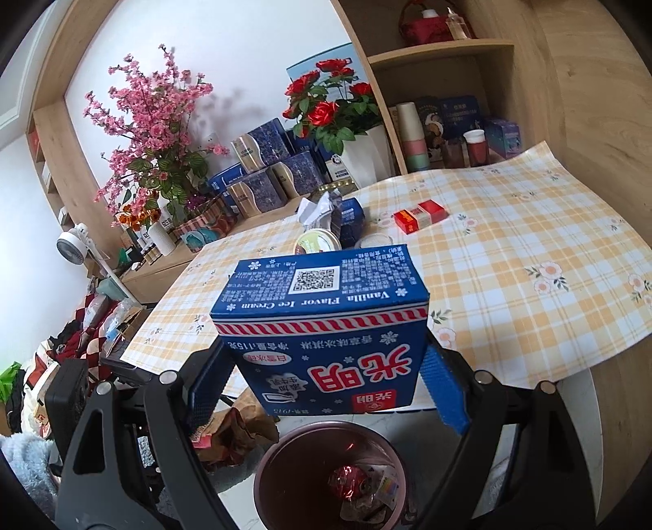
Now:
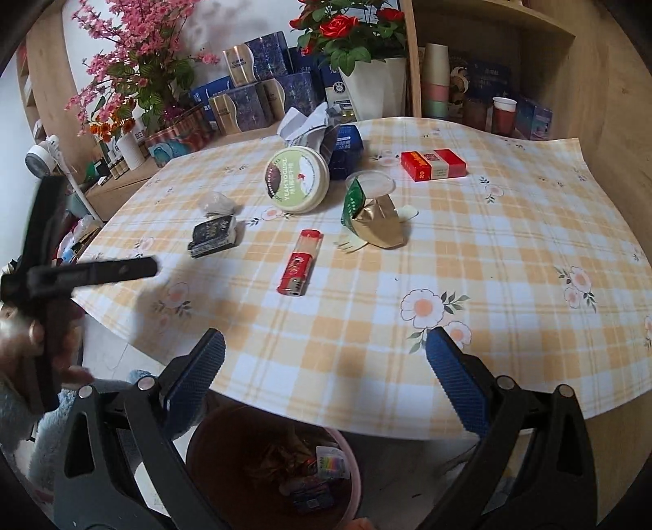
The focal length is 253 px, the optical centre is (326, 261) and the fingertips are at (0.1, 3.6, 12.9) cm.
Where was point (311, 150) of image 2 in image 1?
[324, 230]
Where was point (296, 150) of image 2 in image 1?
[314, 232]
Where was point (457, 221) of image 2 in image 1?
[440, 257]
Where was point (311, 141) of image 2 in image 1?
[323, 223]
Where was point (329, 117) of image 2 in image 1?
[332, 201]
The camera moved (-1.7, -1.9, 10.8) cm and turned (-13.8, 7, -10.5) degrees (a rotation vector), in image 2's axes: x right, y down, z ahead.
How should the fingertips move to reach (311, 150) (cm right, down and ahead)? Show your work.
Match in image 1: (324, 230)
Lens distortion: too large to triangulate
Depth ≈ 29.0 cm
Right of the camera ≈ -1.8 cm
Down from the camera ≈ -13.7 cm
From the fingertips = (right, down, depth) − fingertips = (-1.8, -13.7, 29.0) − (0.1, 3.6, 12.9) = (-1.9, -17.3, 16.1) cm
Between the fingers? no
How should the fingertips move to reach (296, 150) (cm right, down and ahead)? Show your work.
Match in image 1: (314, 232)
Lens distortion: too large to triangulate
Depth ≈ 28.6 cm
Right of the camera ≈ -3.6 cm
Down from the camera ≈ -13.6 cm
From the fingertips = (right, down, depth) − fingertips = (-3.6, -13.6, 28.6) − (0.1, 3.6, 12.9) = (-3.7, -17.2, 15.7) cm
Between the fingers? no
